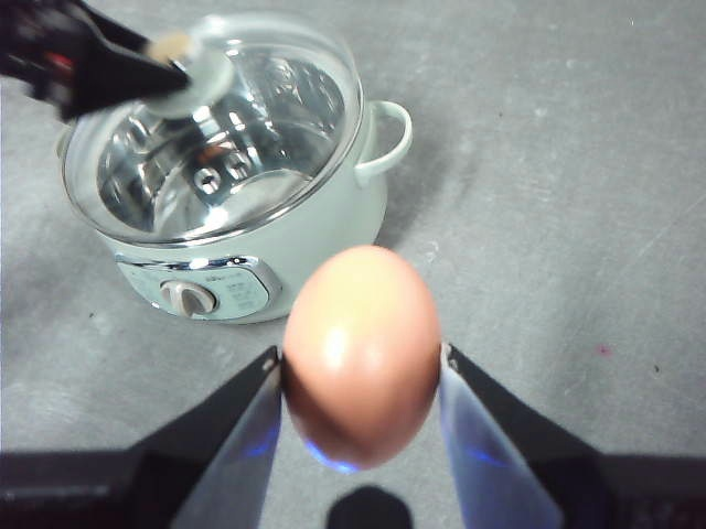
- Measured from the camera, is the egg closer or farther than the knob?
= closer
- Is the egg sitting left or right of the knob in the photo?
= right
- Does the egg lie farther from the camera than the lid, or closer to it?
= closer
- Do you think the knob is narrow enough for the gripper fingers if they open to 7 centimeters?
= yes
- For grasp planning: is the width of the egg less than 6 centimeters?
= yes
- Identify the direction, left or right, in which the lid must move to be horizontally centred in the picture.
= right
